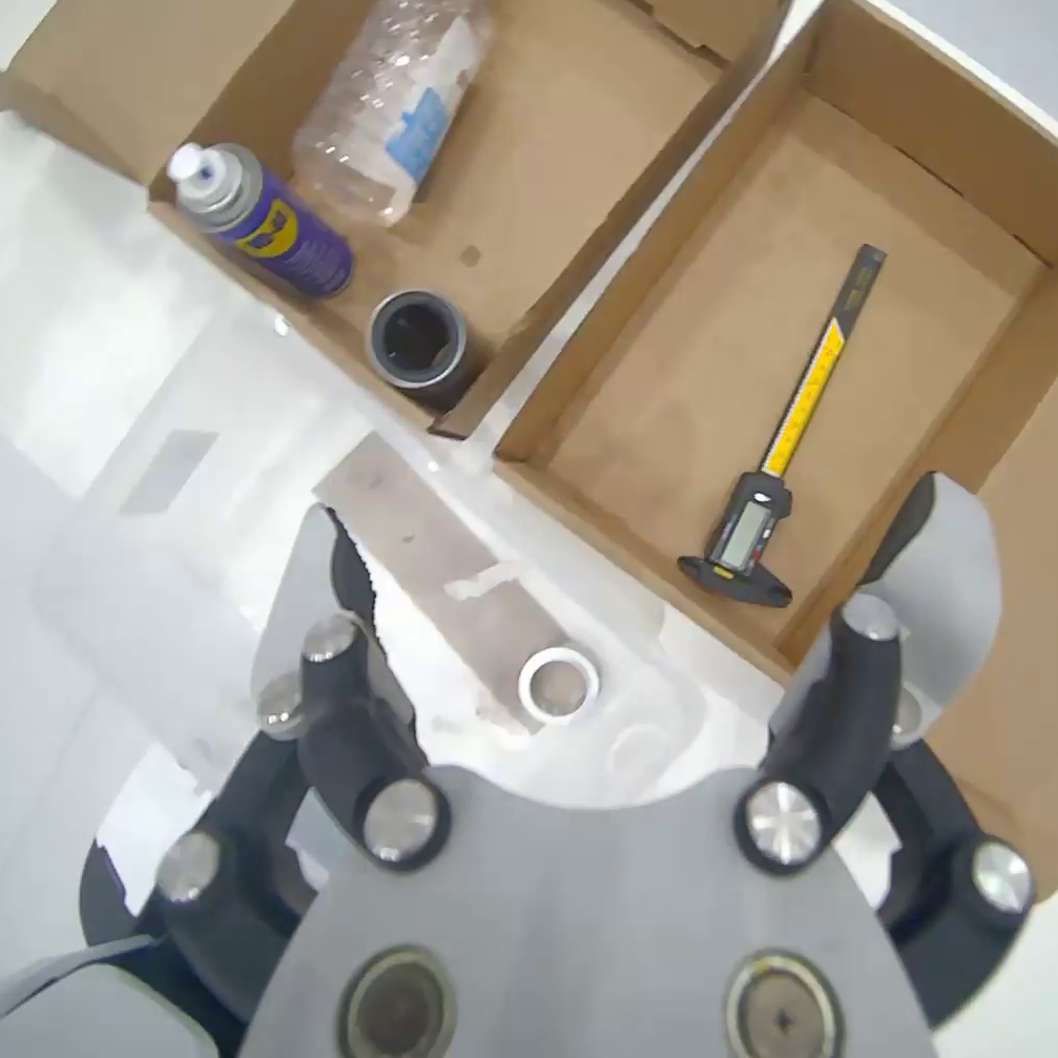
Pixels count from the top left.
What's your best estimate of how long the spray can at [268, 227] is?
~10.5 cm

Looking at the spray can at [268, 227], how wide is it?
~4.1 cm

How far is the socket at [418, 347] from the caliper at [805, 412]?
~22.7 cm

